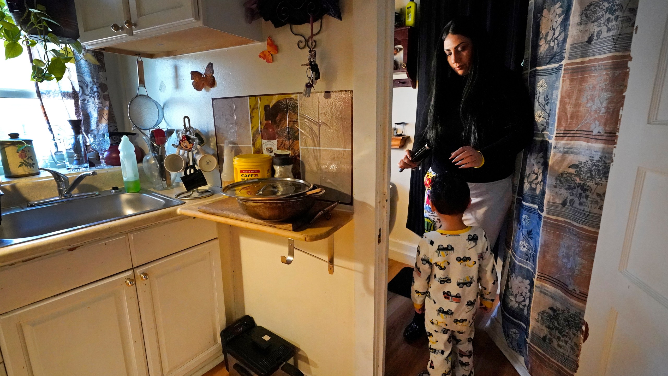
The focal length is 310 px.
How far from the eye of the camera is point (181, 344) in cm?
136

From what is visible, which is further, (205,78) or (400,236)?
(400,236)

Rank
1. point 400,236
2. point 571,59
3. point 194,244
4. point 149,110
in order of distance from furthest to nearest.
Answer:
1. point 400,236
2. point 149,110
3. point 194,244
4. point 571,59

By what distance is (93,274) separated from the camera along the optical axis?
1.06m

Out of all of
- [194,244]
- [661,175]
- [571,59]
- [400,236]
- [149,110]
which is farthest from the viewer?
[400,236]

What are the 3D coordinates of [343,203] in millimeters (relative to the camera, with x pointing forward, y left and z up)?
(1188, -35, -58)

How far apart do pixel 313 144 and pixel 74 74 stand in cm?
138

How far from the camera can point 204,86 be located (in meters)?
1.46

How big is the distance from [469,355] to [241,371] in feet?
3.27

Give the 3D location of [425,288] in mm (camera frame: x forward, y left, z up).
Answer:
(1354, -397, -436)

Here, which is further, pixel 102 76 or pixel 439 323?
pixel 102 76

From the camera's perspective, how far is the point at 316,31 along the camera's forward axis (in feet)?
3.66

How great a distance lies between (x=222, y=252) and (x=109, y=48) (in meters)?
1.06

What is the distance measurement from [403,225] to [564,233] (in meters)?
1.39

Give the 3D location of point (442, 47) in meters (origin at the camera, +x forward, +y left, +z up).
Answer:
(1.50, -0.52, 0.68)

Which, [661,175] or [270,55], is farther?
[270,55]

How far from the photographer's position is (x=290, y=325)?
144cm

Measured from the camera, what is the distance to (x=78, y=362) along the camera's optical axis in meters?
1.06

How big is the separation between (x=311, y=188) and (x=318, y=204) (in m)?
0.11

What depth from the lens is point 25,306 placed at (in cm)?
94

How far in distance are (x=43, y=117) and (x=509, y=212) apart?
2.38 metres

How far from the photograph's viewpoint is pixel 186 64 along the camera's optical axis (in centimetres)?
150

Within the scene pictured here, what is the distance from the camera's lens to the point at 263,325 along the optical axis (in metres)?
1.55
